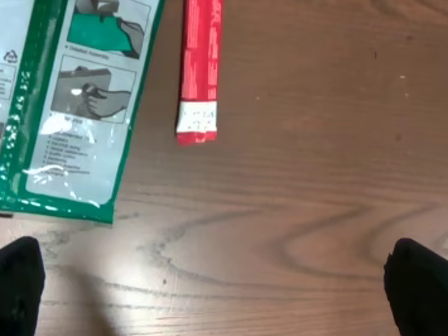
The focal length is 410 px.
> Before grasping the green glove packet at pixel (x=30, y=39), what lateral and vertical alignment move is needed?
0.116 metres to the left / 0.000 metres up
> Depth of the green glove packet at pixel (x=30, y=39) from the viewer?
~0.263 metres
> how far forward must the claw go to be level with the red stick packet at pixel (x=200, y=34)
~0.227 metres
